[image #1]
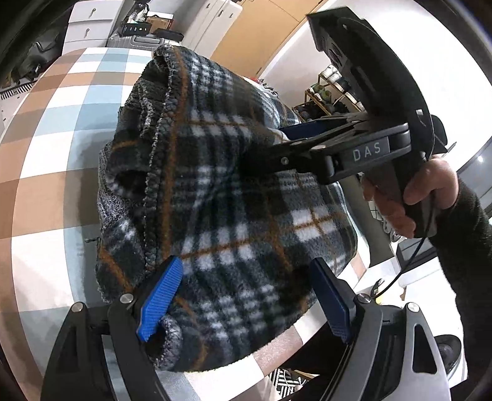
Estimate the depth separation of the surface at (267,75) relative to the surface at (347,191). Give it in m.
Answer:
Approx. 1.54 m.
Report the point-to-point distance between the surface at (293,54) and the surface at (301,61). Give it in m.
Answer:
Approx. 0.17 m.
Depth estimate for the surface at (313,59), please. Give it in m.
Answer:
Approx. 1.49 m.
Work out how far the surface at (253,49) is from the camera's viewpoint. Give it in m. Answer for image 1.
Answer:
Approx. 1.58 m.
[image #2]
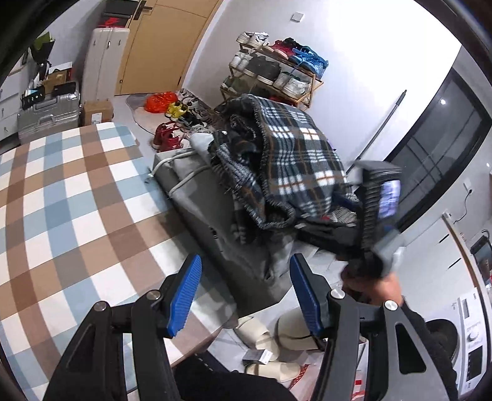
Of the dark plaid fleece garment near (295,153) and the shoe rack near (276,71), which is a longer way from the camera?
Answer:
The shoe rack.
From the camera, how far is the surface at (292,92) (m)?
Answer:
Approx. 1.00 m.
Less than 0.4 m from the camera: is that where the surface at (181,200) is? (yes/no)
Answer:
Yes.
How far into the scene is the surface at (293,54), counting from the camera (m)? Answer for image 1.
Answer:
Approx. 1.64 m.
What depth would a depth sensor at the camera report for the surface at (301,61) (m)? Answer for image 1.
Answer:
Approx. 1.59 m.
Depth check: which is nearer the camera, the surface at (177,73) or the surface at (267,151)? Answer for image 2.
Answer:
The surface at (267,151).
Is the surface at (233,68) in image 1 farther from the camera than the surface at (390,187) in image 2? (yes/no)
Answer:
Yes.
